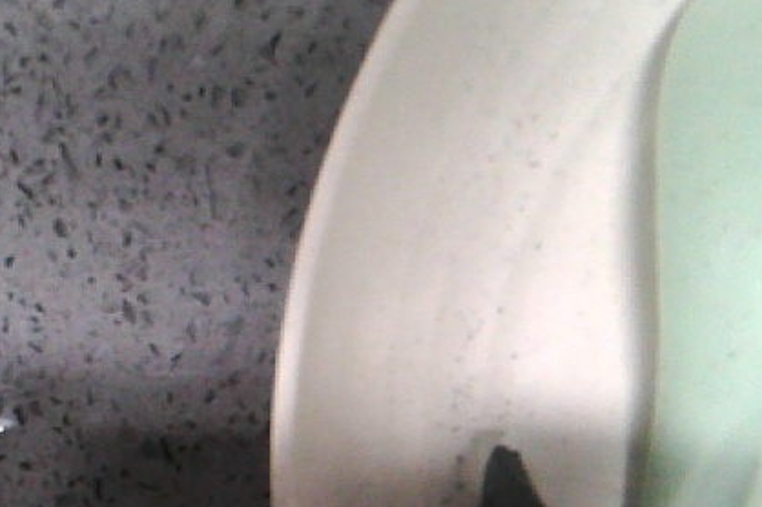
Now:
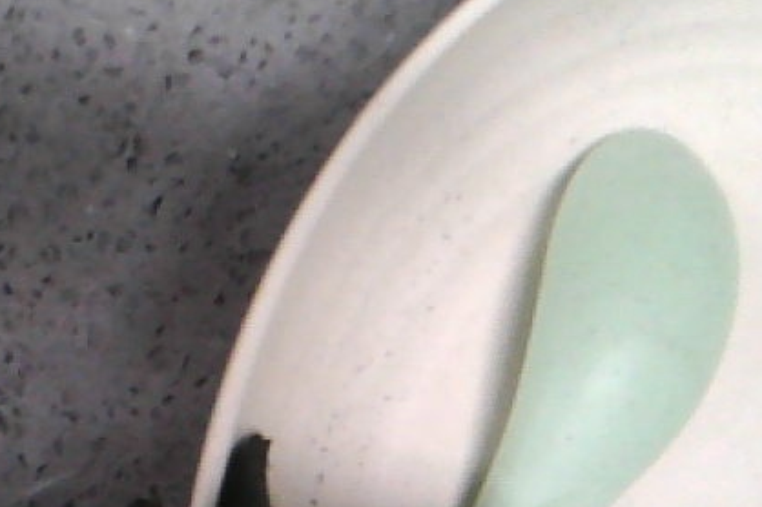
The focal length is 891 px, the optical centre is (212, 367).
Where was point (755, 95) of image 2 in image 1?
out of view
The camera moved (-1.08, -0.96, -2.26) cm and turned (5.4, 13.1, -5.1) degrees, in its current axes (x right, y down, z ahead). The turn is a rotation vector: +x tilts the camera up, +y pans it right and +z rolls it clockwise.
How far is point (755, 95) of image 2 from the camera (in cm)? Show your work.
In image 1: out of view, so can't triangulate
Depth ≈ 16.7 cm
